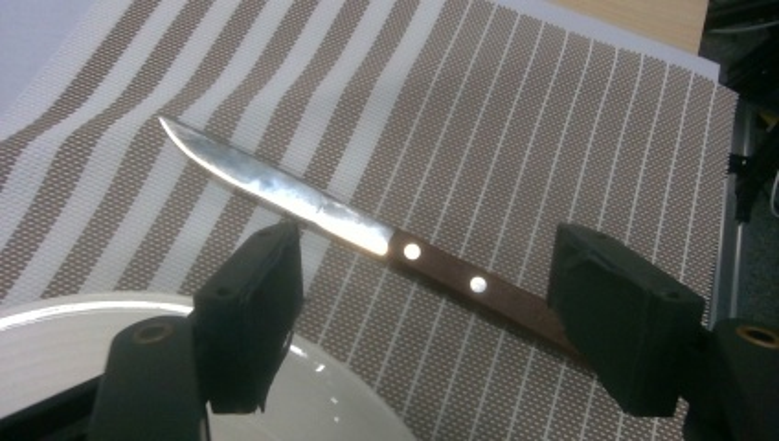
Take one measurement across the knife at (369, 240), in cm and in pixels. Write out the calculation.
Physical span: about 1.4 cm
Opposite edges: (364, 252), (380, 221)
Apparent span = sqrt((380 - 364)^2 + (252 - 221)^2) = 35 px
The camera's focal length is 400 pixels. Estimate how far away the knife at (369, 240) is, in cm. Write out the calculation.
Depth = focal length * physical span / apparent span = 400 * 1.4 / 35 = 16.0 cm
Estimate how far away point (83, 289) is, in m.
0.153
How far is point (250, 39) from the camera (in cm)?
19.2
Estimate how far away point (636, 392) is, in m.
0.071
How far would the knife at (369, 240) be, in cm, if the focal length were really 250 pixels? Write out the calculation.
Depth = focal length * physical span / apparent span = 250 * 1.4 / 35 = 10.0 cm
